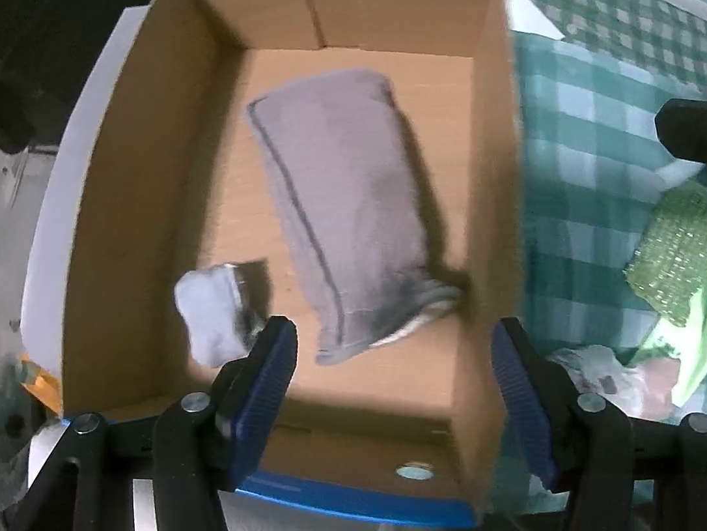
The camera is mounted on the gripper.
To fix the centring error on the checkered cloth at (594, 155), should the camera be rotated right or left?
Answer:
right
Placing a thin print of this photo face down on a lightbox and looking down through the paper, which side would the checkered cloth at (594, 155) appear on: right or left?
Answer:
left
